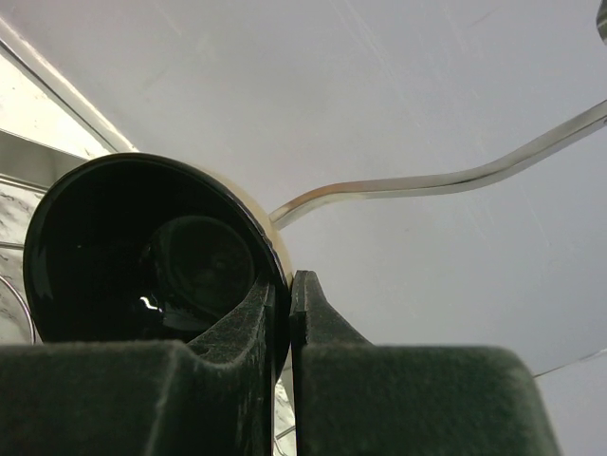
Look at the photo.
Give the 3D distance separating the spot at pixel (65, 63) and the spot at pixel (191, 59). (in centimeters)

around 11.0 cm

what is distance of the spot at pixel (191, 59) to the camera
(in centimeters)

around 33.1 cm

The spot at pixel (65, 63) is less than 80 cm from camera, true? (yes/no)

yes

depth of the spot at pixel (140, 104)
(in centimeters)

around 34.9 cm

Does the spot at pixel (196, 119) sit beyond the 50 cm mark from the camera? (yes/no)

no

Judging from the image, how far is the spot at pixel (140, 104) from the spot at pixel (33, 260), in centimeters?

around 24.5 cm

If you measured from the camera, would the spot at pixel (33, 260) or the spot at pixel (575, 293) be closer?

the spot at pixel (33, 260)

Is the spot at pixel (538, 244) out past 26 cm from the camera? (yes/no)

yes

